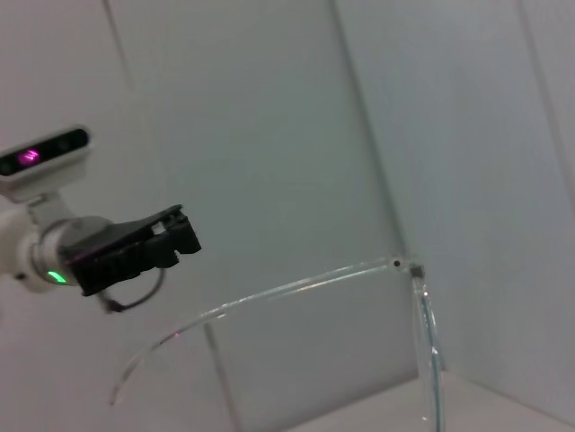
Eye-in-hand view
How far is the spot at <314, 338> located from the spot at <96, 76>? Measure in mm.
545

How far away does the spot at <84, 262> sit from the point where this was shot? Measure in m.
0.422

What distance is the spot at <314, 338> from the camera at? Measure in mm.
931

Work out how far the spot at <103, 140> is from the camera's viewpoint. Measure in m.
0.830

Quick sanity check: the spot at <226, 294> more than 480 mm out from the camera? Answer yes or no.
yes

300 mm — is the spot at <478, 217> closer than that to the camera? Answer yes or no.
no

